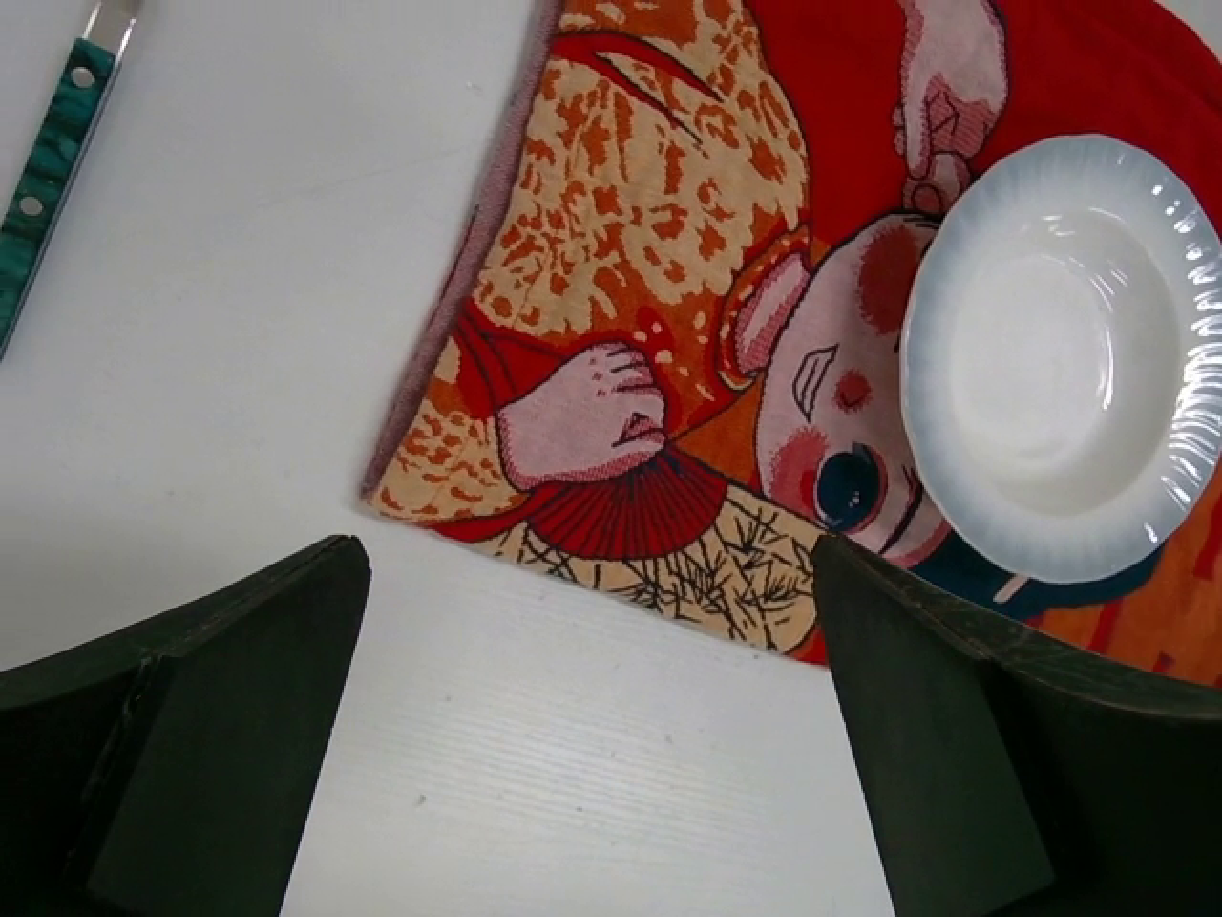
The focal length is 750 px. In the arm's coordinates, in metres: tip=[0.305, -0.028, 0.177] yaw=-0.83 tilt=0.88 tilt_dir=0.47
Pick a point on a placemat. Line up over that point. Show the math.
Placemat: pixel (646, 402)
Where the gripper would land: (481, 490)
Offset right in the image ≈ 0.071 m
Offset up in the image ≈ 0.035 m
Image right, in the arm's axes = (cos(yaw), sin(yaw)) = (cos(-0.83), sin(-0.83)) = (0.675, -0.738)
Image up, in the arm's axes = (-sin(yaw), cos(yaw)) = (0.738, 0.675)
Move = offset right · image right + offset up · image up = 0.071 · (0.675, -0.738) + 0.035 · (0.738, 0.675) = (0.074, -0.029) m
Target = tip + move = (0.305, -0.028) + (0.074, -0.029) = (0.379, -0.057) m
Length of the move = √(0.074² + (-0.029)²) = 0.079 m
Lined up to begin with (within 0.02 m)? 0.079 ≥ 0.02, so no
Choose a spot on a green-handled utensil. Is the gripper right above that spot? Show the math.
Green-handled utensil: pixel (90, 67)
Where the gripper would land: (481, 490)
Offset right in the image ≈ -0.128 m
Offset up in the image ≈ 0.147 m
Image right, in the arm's axes = (cos(yaw), sin(yaw)) = (cos(-0.83), sin(-0.83)) = (0.675, -0.738)
Image up, in the arm's axes = (-sin(yaw), cos(yaw)) = (0.738, 0.675)
Move = offset right · image right + offset up · image up = -0.128 · (0.675, -0.738) + 0.147 · (0.738, 0.675) = (0.022, 0.194) m
Target = tip + move = (0.305, -0.028) + (0.022, 0.194) = (0.327, 0.166) m
Length of the move = √(0.022² + 0.194²) = 0.195 m
Lined up (within 0.02 m)? 0.195 ≥ 0.02, so no
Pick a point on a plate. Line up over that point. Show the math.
Plate: pixel (1062, 342)
Where the gripper would land: (481, 490)
Offset right in the image ≈ 0.301 m
Offset up in the image ≈ 0.067 m
Image right, in the arm's axes = (cos(yaw), sin(yaw)) = (cos(-0.83), sin(-0.83)) = (0.675, -0.738)
Image up, in the arm's axes = (-sin(yaw), cos(yaw)) = (0.738, 0.675)
Move = offset right · image right + offset up · image up = 0.301 · (0.675, -0.738) + 0.067 · (0.738, 0.675) = (0.253, -0.177) m
Target = tip + move = (0.305, -0.028) + (0.253, -0.177) = (0.558, -0.205) m
Length of the move = √(0.253² + (-0.177)²) = 0.309 m
Lined up to begin with (within 0.02 m)? 0.309 ≥ 0.02, so no
